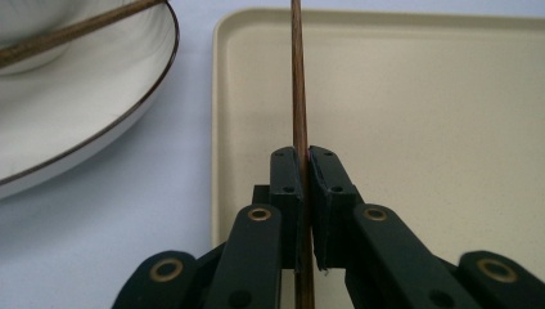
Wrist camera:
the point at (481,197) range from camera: 13.6 centimetres
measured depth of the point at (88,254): 10.6 centimetres
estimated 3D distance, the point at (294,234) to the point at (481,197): 11.3 centimetres
